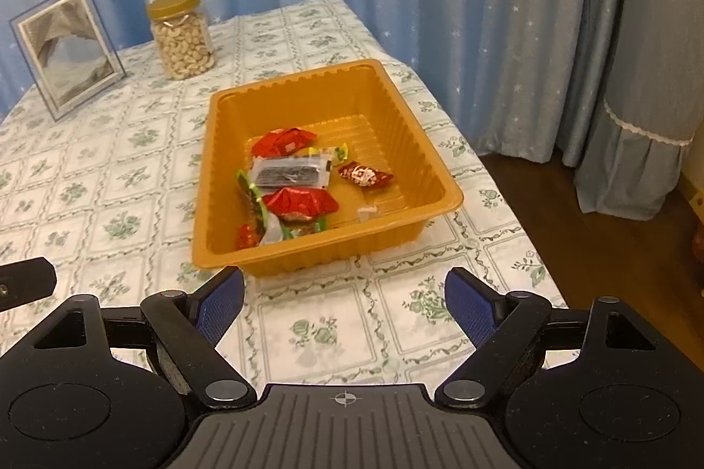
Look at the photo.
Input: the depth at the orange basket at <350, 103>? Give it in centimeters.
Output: 50.8
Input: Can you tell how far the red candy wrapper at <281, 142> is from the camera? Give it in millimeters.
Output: 457
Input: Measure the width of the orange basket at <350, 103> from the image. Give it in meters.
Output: 0.213
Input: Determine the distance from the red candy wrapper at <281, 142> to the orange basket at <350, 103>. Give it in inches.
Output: 4.3
